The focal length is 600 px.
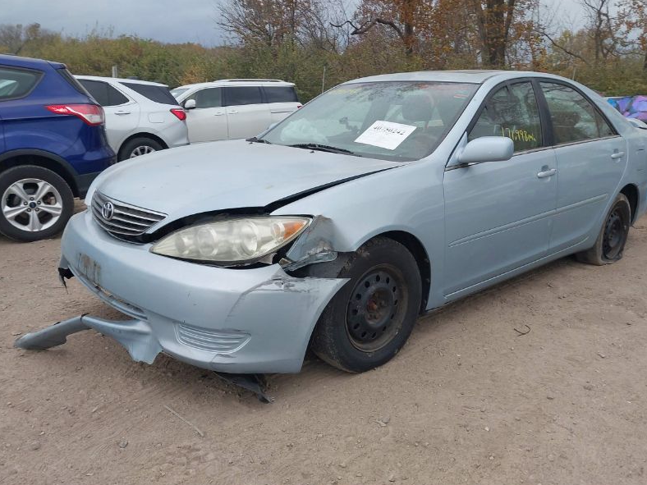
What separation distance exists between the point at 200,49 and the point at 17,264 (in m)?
25.4

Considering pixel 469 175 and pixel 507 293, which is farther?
pixel 507 293

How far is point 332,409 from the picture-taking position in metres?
2.85

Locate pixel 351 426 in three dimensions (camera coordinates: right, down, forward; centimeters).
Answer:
(13, 84, 272)

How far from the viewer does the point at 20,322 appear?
148 inches

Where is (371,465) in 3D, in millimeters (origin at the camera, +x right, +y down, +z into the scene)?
(197, 918, 2445)

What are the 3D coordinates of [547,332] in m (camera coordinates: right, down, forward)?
(1.42, 0.57, 3.76)

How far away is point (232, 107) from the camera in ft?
36.8

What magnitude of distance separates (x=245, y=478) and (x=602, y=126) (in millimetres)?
3981

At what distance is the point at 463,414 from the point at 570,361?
0.94 m

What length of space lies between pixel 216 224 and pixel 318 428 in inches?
40.8

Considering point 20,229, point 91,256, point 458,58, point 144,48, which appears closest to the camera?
point 91,256

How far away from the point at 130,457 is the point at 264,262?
3.24 feet

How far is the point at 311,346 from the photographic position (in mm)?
2989

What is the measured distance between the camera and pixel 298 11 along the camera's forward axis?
79.4ft

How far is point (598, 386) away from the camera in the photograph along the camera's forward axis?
311 cm

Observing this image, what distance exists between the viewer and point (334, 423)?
274 cm

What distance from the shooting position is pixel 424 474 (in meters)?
2.40

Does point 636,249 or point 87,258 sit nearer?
point 87,258

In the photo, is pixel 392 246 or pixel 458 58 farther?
pixel 458 58

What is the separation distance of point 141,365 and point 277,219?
1207mm

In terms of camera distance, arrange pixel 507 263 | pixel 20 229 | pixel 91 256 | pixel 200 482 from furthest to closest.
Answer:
pixel 20 229, pixel 507 263, pixel 91 256, pixel 200 482

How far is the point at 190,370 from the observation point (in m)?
3.20
